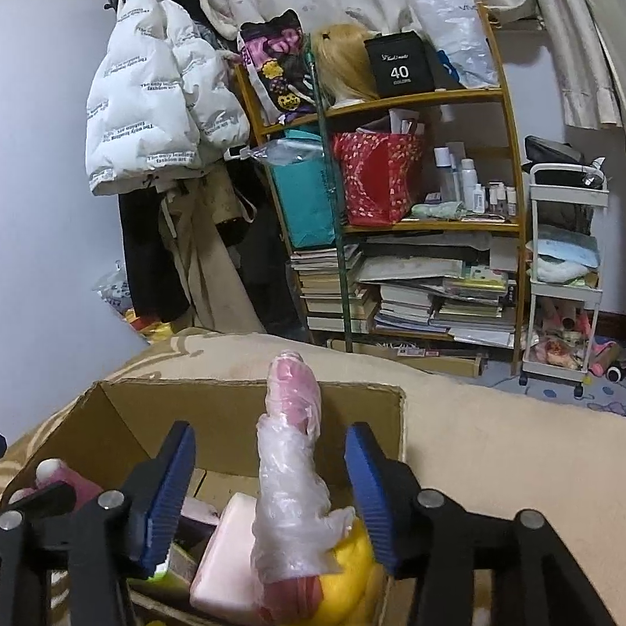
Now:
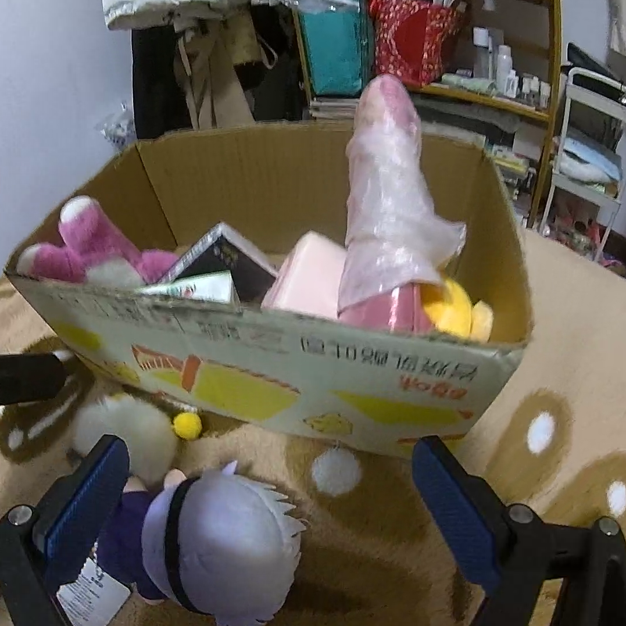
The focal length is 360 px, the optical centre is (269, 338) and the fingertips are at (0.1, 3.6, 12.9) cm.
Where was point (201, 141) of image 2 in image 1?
[156, 389]
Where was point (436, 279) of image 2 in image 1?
[320, 571]
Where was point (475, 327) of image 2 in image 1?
[367, 590]
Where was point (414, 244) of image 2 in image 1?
[299, 546]
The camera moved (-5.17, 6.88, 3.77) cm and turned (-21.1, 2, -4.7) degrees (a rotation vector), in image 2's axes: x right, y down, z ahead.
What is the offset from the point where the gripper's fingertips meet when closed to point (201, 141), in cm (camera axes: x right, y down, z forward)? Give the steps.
Same point in image 1: (156, 389)
Lens distortion: too large to triangulate
Depth by eye: about 21.5 cm
Right of the camera: about -4.6 cm
Down from the camera: about -13.4 cm
Offset = (right, down, depth) - fingertips = (-4.6, -13.4, 21.5) - (0.1, 3.6, 12.9) = (-4.7, -17.0, 8.6) cm
Between the fingers? no
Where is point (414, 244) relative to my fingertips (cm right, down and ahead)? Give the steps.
Same point in image 1: (299, 546)
Lens distortion: too large to triangulate
Depth by eye: about 12.1 cm
Right of the camera: about 5.3 cm
Down from the camera: about -3.4 cm
Offset = (right, down, depth) - fingertips = (5.3, -3.4, 12.1) - (0.1, 3.6, 12.9) = (5.2, -7.0, -0.8) cm
Between the fingers? no
